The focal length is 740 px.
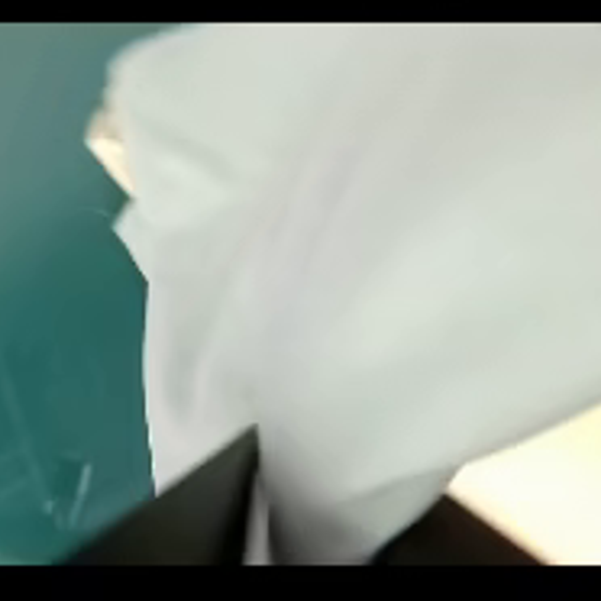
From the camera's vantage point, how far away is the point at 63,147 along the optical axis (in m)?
0.52

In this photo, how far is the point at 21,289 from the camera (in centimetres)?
53.1

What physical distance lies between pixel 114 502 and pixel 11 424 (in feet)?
0.33

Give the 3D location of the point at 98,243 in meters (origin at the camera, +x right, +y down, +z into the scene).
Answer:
(-0.140, -0.039, 0.511)

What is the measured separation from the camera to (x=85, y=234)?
1.684 feet

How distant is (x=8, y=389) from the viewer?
20.97 inches

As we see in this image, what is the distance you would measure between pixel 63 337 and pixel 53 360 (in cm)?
1.8

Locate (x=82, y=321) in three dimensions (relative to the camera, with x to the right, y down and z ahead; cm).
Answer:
(-15.4, 1.5, 51.5)

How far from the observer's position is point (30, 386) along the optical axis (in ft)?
1.73

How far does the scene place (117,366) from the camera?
505 millimetres

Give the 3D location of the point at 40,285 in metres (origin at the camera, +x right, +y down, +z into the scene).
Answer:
(-0.187, -0.011, 0.526)

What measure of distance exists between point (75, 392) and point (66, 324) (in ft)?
0.16

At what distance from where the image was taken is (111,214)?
1.662 ft

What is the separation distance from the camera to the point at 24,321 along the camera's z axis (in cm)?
53.0

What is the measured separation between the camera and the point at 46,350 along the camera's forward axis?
0.52 metres

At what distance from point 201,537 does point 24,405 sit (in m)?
0.46

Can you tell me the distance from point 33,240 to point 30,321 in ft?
0.19
